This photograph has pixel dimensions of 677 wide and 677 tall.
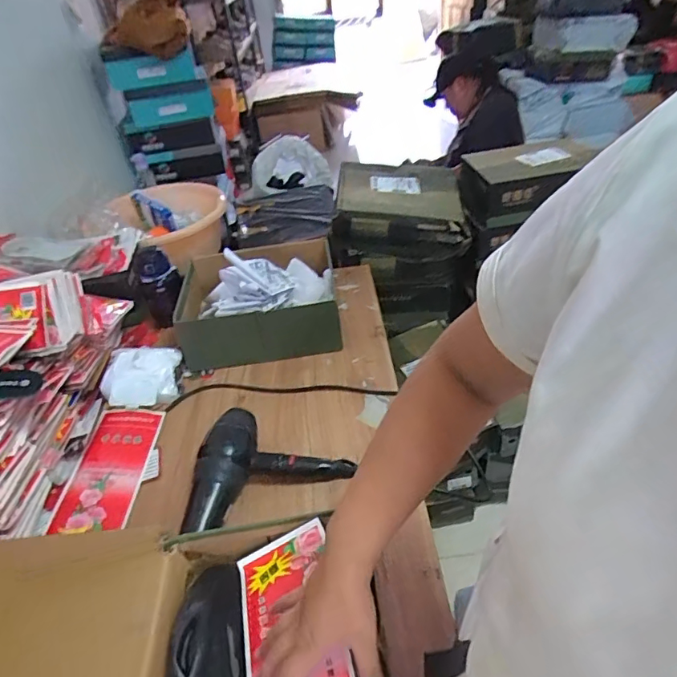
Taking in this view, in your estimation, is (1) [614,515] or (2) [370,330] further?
(2) [370,330]

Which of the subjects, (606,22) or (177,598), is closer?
(177,598)

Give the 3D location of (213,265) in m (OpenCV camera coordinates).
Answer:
(-0.286, -0.167, 1.147)

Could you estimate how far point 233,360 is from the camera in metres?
1.028

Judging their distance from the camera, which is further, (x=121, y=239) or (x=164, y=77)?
(x=164, y=77)

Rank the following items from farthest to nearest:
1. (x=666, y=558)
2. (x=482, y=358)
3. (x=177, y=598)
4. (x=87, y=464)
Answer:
1. (x=87, y=464)
2. (x=177, y=598)
3. (x=482, y=358)
4. (x=666, y=558)

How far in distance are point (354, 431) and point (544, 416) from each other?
0.629 meters

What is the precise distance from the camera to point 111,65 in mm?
1724

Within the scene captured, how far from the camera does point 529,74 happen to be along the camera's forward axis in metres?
2.510

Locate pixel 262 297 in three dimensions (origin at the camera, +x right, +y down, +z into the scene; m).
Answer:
(-0.144, -0.077, 0.949)

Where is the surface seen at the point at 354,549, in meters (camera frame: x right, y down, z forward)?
(0.014, 0.188, 0.445)

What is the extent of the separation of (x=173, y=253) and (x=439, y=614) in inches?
42.93

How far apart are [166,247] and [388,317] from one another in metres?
0.629

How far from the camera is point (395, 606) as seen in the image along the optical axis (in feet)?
2.091

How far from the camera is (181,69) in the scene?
1902 millimetres

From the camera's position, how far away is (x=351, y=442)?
0.849 metres

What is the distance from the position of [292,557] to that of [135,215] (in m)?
1.316

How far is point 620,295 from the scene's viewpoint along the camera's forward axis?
228 millimetres

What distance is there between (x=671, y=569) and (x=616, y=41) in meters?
2.824

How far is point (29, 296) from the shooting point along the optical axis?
0.853m

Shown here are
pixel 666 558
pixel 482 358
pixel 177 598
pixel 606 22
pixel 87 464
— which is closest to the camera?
pixel 666 558

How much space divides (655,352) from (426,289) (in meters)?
1.222

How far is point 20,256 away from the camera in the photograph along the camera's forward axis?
1160 millimetres
